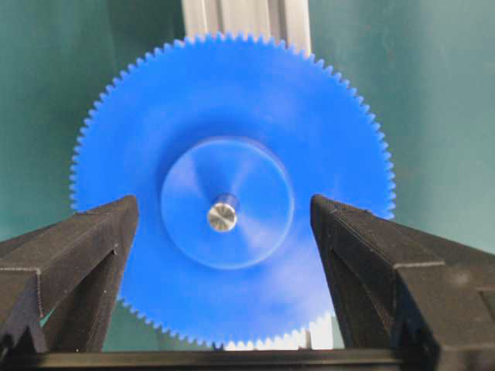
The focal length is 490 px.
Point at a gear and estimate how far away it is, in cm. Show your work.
Position in the image: (224, 131)
Endpoints: (163, 49), (310, 321)
Apparent span = √((310 - 163)² + (321 - 49)²) = 309 px
Physical span ≈ 14.4 cm
Depth = focal length × physical span / apparent span = 490 × 14.4 / 309 = 22.8 cm
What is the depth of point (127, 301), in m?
0.242
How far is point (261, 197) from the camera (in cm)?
21.7
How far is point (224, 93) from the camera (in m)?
0.216
